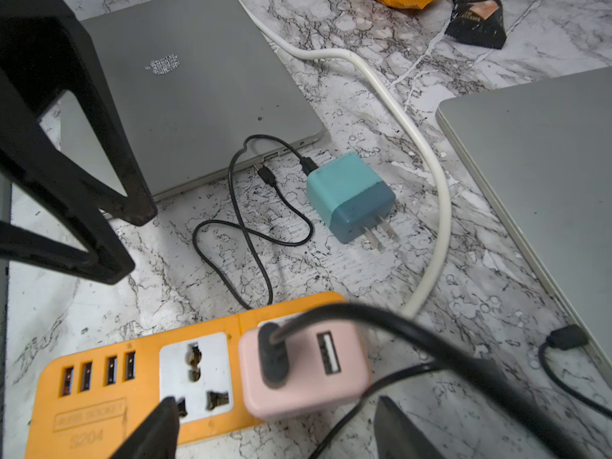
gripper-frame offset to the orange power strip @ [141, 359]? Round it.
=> left 7 cm / down 2 cm / forward 4 cm
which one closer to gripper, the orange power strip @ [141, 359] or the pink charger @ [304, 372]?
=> the pink charger
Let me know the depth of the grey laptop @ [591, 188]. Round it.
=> 19 cm
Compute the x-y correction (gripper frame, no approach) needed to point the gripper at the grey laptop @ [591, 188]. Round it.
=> right 21 cm / up 4 cm
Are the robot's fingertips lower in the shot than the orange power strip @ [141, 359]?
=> yes
